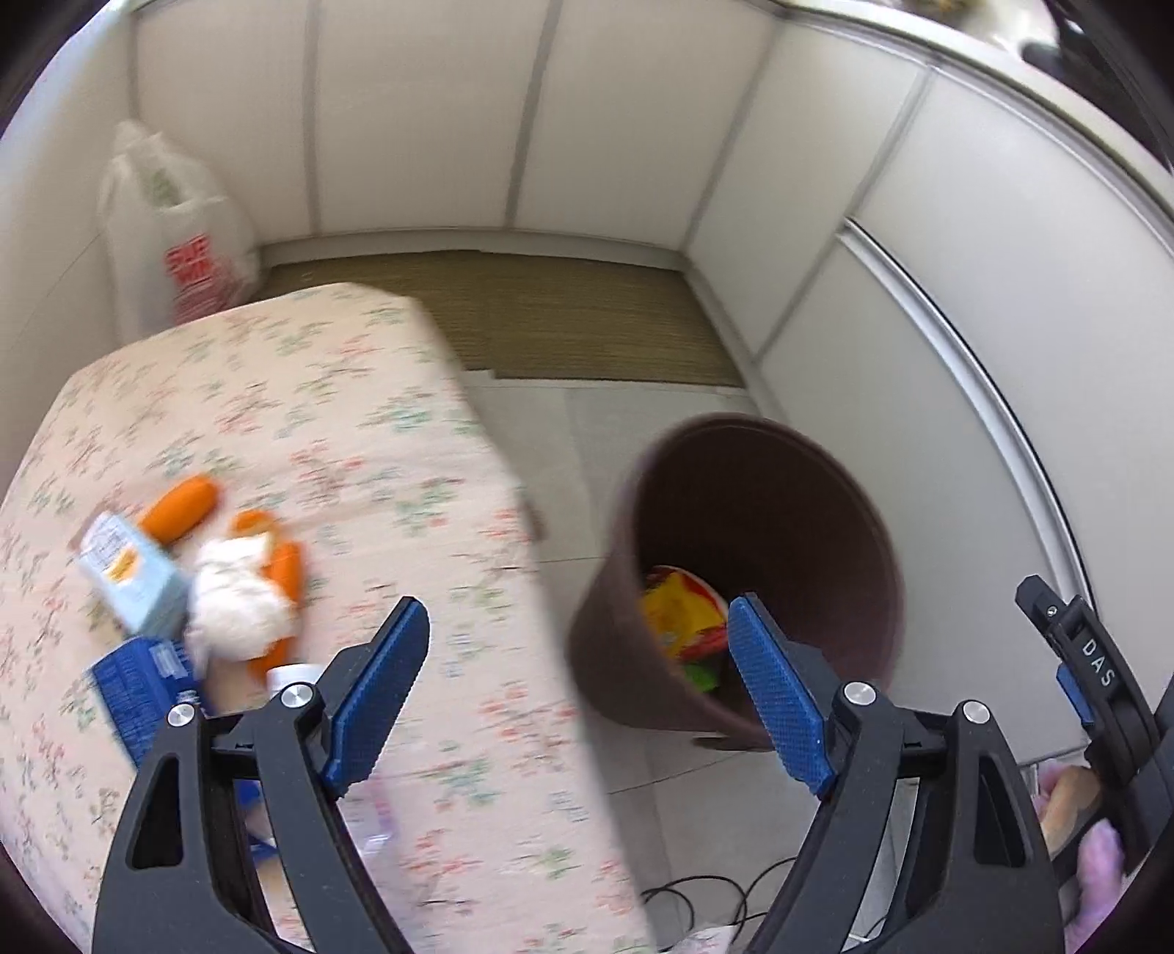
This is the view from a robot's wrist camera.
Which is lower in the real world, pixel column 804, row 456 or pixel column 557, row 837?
pixel column 557, row 837
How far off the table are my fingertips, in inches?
5.6
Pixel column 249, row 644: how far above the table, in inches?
1.5
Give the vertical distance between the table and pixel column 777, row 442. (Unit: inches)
1.1
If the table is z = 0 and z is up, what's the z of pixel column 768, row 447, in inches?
0.8
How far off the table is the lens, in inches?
10.6
